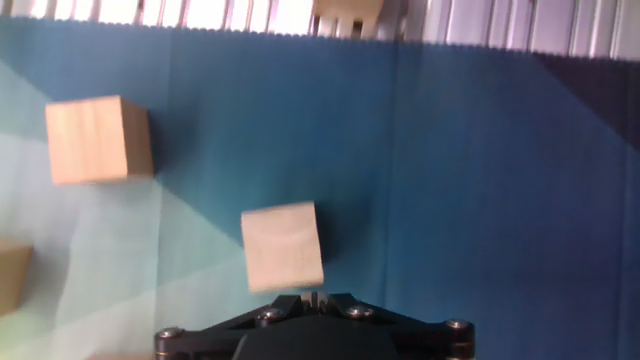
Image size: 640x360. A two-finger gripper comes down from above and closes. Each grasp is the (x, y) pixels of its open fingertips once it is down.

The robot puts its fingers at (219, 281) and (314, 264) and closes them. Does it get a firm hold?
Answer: No

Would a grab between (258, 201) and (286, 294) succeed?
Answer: Yes

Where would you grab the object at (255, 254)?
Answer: [[236, 253], [330, 238]]

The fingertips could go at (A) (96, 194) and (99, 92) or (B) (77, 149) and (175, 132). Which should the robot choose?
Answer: A

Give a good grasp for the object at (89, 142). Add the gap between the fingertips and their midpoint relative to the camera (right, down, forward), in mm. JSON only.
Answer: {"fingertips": [[99, 94], [110, 193]], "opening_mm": 88, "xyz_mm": [-190, -28, 395]}

